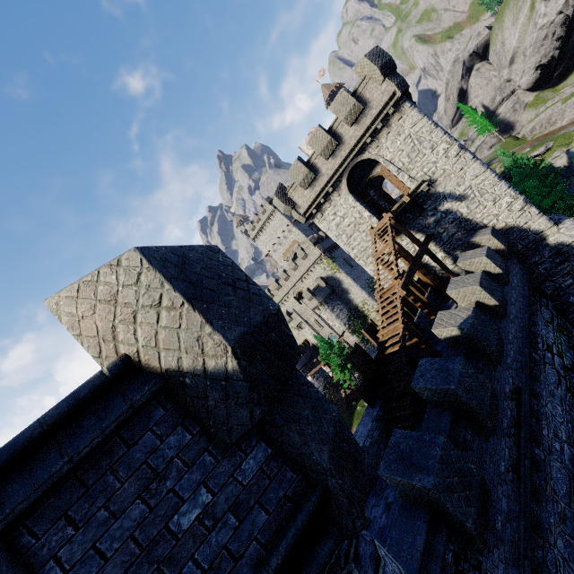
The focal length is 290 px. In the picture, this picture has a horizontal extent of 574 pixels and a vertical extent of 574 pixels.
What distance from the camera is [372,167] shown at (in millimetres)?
20750

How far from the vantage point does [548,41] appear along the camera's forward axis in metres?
51.0

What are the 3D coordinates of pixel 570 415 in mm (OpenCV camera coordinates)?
(11536, 5231, 11664)

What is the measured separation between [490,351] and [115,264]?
39.0ft

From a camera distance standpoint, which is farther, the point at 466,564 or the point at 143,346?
the point at 466,564

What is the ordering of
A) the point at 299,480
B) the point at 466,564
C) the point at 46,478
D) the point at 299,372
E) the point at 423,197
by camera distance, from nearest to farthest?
the point at 46,478 → the point at 299,480 → the point at 299,372 → the point at 466,564 → the point at 423,197

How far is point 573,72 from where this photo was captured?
55.5 m

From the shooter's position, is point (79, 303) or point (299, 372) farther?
point (299, 372)

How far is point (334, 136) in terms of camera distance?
64.6 feet

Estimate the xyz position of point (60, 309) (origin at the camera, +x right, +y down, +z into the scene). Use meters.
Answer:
(-2.19, 0.22, 2.78)

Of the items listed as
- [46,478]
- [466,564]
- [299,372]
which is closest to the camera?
[46,478]

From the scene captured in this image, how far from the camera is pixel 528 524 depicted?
7418 mm

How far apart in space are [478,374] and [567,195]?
42.8 meters

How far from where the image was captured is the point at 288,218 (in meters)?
65.1

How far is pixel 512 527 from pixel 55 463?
993cm

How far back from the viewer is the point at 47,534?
6.67 feet

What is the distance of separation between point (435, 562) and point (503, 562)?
82.5 inches

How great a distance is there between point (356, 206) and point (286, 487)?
67.3 ft

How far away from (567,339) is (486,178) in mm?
9989

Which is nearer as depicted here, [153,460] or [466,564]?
[153,460]

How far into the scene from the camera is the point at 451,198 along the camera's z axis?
1839cm

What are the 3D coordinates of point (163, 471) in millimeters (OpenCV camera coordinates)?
(-1008, 1506, 2346)

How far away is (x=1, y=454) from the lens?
2150 millimetres
